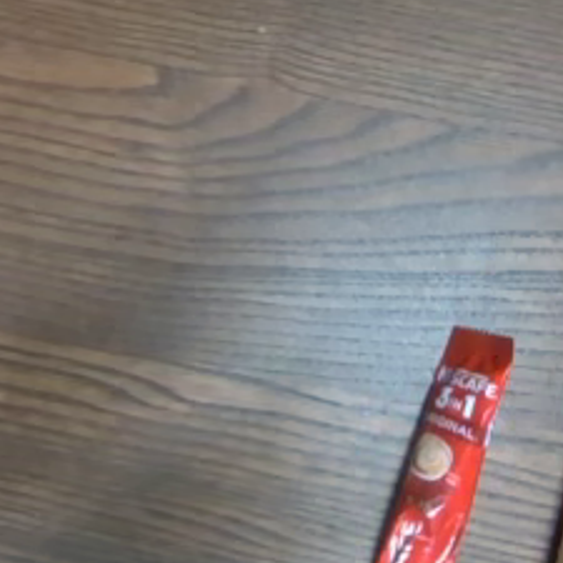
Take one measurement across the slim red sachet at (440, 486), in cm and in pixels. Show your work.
Actual size ~ 2.7 cm
Opposite edges: (405, 475), (474, 497)
Size in the image = sqrt((474 - 405)**2 + (497 - 475)**2) = 72 px
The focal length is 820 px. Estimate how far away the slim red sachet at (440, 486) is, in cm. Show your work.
Depth = focal length * actual size / size in the image = 820 * 2.7 / 72 = 30.8 cm
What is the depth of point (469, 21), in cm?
36.8
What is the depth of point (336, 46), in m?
0.36
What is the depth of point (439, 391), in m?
0.32
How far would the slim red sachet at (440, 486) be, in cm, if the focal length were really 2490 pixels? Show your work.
Depth = focal length * actual size / size in the image = 2490 * 2.7 / 72 = 93.4 cm
